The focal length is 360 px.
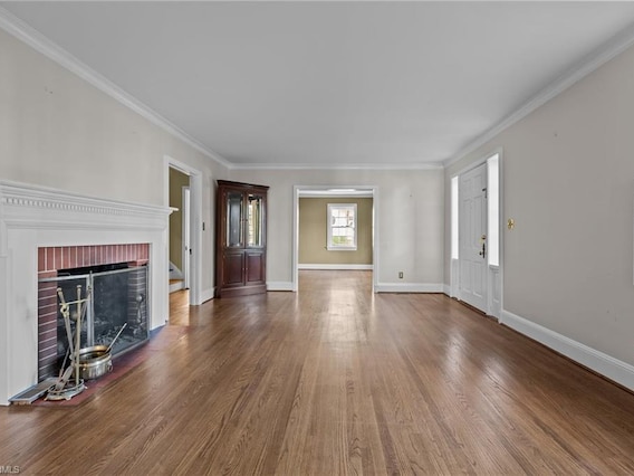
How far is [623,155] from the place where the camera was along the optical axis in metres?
2.52

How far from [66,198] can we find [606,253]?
412 centimetres

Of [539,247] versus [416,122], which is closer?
[539,247]

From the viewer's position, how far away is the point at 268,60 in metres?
2.93

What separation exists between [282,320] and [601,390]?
130 inches

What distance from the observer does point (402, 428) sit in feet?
6.54

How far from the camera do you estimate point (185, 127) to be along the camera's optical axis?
479 centimetres

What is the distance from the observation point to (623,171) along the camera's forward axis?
252 centimetres

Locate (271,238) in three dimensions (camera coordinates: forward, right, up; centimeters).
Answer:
(724, -90, -1)

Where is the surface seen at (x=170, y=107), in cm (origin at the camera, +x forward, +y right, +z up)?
(404, -162, 144)

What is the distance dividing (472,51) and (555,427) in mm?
2600

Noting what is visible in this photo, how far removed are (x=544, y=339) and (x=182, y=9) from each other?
4.13 metres

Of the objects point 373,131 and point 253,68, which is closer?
point 253,68

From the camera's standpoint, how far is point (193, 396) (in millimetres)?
2443

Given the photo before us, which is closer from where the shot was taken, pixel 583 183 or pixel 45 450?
pixel 45 450

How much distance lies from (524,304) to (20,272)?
454 centimetres

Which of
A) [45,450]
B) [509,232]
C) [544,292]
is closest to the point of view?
[45,450]

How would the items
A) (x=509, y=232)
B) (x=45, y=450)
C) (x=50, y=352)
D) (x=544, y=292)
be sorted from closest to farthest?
1. (x=45, y=450)
2. (x=50, y=352)
3. (x=544, y=292)
4. (x=509, y=232)

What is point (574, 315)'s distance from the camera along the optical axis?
306cm

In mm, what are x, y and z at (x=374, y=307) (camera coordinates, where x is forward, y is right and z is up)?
(5562, 901, -1086)

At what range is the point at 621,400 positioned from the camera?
229cm

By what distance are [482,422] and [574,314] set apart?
1693 millimetres

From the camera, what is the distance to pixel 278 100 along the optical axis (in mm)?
3756
